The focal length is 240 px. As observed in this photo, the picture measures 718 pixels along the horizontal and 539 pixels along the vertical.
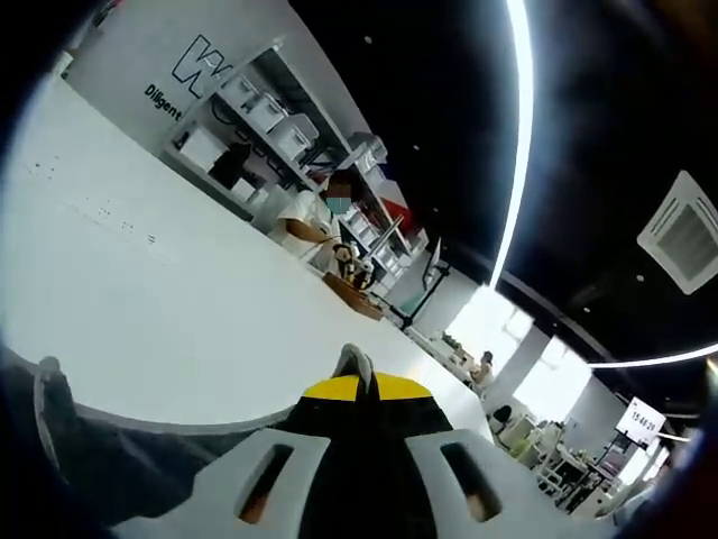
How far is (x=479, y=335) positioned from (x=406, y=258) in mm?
2530

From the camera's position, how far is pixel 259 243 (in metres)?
0.742

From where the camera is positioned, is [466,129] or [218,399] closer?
[218,399]

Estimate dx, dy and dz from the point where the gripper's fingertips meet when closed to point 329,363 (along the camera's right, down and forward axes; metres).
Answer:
(-0.050, 0.098, 0.228)

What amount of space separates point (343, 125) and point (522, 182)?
2.262 metres

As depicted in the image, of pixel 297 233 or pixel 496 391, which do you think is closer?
pixel 297 233

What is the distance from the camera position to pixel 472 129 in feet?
6.699

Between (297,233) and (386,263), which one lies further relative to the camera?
(386,263)

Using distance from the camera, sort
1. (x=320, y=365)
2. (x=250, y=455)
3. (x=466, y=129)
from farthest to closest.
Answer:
(x=466, y=129), (x=320, y=365), (x=250, y=455)

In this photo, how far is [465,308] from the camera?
17.234 feet

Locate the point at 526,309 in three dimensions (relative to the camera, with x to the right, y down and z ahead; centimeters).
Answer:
(387.0, 95.2, 458.9)

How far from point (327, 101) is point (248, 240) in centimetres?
256.8

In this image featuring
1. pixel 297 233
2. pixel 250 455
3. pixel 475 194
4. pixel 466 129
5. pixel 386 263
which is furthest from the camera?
pixel 386 263

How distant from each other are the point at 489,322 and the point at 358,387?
583.6 cm

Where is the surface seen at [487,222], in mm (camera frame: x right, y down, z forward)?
(2002, -740, 3400)

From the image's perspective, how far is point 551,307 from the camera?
370.4 cm

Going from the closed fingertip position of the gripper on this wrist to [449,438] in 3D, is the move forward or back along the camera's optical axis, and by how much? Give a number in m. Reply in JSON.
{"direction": "back", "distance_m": 0.071}

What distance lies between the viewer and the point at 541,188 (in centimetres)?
203.2

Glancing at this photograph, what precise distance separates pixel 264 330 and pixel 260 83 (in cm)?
248.0

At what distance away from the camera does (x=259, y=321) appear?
30.2cm

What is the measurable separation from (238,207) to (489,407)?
6.063 metres

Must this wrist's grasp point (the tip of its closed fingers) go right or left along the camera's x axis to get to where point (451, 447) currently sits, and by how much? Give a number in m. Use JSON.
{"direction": "right", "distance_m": 0.028}

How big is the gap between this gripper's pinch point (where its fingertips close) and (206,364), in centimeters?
13.3

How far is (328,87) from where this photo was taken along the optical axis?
2217 millimetres

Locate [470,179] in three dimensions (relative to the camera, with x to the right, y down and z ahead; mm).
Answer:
(1452, -1209, 2807)

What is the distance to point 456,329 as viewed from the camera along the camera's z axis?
5.135 metres

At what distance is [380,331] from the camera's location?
1.004 m
